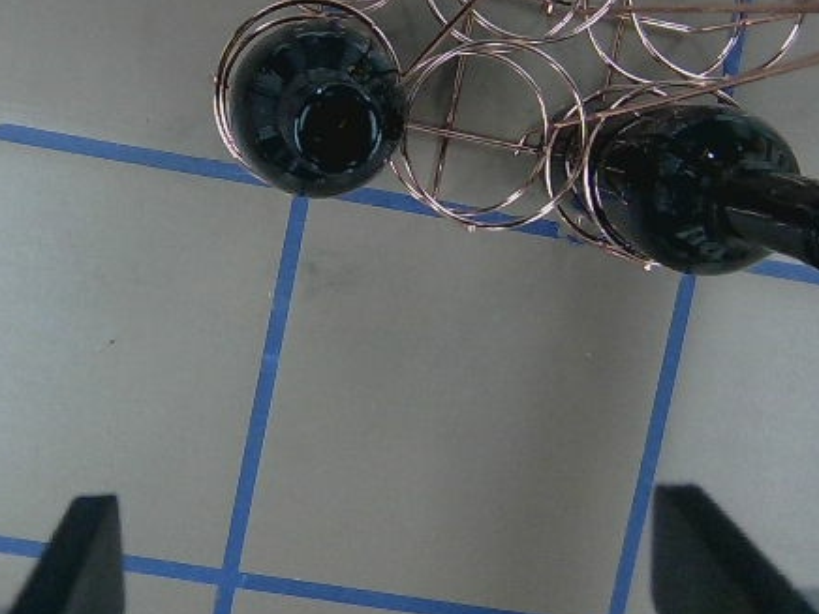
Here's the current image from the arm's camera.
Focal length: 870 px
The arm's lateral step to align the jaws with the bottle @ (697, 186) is 13.4 cm to the right.
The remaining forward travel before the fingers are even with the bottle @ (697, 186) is 17.8 cm.
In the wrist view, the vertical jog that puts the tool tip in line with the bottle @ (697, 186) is 4.3 cm up.
